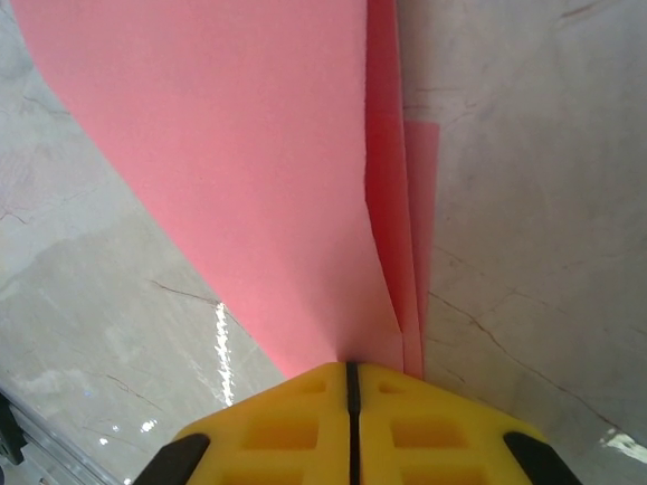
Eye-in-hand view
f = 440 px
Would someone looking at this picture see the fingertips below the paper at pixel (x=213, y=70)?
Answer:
yes
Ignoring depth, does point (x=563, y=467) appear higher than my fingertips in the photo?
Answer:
no
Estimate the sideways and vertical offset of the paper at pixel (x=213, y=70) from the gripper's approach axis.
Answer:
left: 26 millimeters / up: 62 millimeters
